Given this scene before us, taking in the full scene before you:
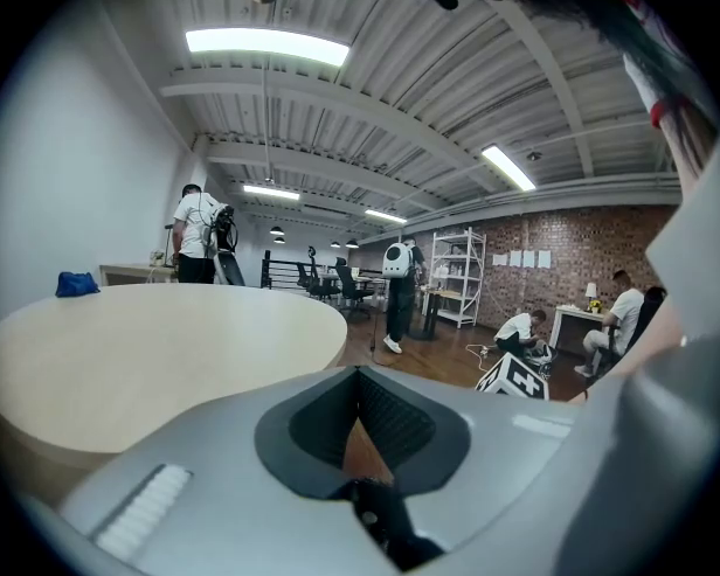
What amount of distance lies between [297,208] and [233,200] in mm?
1878

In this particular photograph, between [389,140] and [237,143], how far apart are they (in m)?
2.595

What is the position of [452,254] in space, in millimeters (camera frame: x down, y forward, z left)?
(-822, 3942, -2258)

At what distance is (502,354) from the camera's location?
1.948 metres

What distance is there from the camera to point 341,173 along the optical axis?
9.557 feet

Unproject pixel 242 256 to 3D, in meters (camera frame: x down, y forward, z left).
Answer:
(-0.915, 4.564, 3.435)

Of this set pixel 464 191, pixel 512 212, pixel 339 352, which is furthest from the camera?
pixel 464 191

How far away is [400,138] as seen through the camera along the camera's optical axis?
2.111 metres

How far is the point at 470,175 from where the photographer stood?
227.2 cm

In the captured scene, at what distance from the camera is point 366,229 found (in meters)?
4.886

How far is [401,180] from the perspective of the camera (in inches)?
131.99

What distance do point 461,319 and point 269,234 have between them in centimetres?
539.2

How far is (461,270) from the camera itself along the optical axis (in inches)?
130.42

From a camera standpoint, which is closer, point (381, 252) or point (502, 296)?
point (502, 296)

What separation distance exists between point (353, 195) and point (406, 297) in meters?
3.593

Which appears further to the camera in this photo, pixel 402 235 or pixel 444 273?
pixel 402 235

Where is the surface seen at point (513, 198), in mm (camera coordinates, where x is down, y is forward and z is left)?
(-1630, 2373, -2791)

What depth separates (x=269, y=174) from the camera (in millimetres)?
2677

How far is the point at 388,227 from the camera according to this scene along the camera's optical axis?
4.849 m

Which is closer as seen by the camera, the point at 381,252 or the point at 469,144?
the point at 469,144

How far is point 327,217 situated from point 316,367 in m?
5.158

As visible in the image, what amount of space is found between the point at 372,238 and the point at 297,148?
118.42 inches

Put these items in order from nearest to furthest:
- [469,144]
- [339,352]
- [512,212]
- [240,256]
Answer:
1. [339,352]
2. [469,144]
3. [512,212]
4. [240,256]
